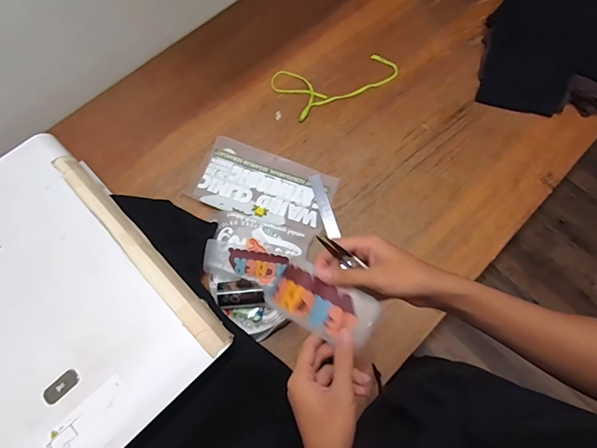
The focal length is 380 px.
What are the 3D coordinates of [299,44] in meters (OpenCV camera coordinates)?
(0.002, -0.457, 0.971)

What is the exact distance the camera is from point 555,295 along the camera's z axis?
1526mm

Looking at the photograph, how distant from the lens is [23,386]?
522 millimetres

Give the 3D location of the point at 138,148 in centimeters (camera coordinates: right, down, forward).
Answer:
(-36.4, -17.1, 86.6)

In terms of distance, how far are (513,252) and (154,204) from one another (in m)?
1.459

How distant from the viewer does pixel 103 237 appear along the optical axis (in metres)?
0.602

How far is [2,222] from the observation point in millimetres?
610

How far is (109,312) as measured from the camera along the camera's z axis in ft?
1.850

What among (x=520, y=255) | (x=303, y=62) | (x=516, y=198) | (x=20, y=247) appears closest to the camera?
(x=20, y=247)

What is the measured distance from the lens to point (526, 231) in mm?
1631

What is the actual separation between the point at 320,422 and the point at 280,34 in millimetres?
928

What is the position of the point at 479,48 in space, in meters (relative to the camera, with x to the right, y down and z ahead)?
(0.455, -0.442, 0.960)

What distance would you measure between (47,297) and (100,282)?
0.078m

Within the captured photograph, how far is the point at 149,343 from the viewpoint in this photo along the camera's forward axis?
1.825 ft

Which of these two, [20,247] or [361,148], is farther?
[361,148]

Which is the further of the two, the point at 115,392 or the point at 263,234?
the point at 263,234

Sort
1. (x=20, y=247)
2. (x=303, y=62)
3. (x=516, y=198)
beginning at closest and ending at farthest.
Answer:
(x=20, y=247) → (x=516, y=198) → (x=303, y=62)

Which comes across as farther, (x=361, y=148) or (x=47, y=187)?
(x=361, y=148)

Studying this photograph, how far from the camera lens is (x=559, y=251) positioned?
1.597 m

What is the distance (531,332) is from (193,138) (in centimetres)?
73.2

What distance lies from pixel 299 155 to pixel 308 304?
1.631ft

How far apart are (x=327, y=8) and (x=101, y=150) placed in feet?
2.153

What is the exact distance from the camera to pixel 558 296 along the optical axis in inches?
59.91
